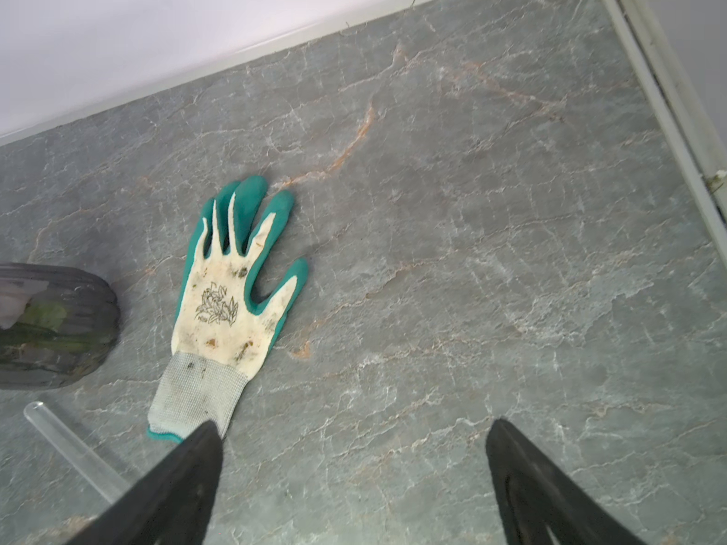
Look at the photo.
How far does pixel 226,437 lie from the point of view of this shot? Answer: 25.3 centimeters.
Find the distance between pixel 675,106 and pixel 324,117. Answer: 28.9 centimeters.
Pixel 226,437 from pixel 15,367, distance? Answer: 16.6 centimeters.
